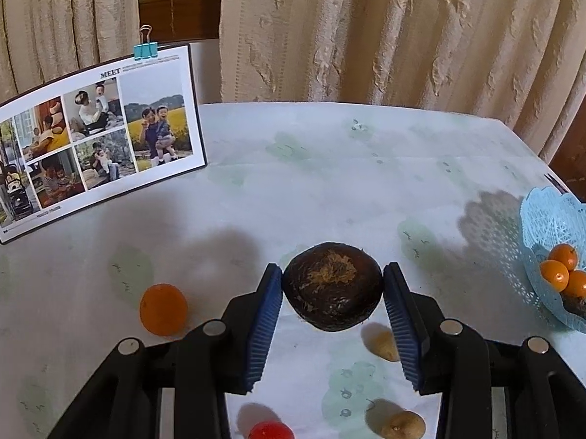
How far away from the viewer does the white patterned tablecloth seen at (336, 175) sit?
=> 34.8 centimeters
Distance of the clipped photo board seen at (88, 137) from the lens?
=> 22.5 centimeters
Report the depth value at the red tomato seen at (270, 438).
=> 12.8 centimeters
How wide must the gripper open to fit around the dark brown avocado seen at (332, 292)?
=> 3.9 centimeters
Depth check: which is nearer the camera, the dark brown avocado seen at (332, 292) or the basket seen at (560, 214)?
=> The dark brown avocado
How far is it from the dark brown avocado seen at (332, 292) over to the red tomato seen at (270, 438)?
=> 11.3 centimeters
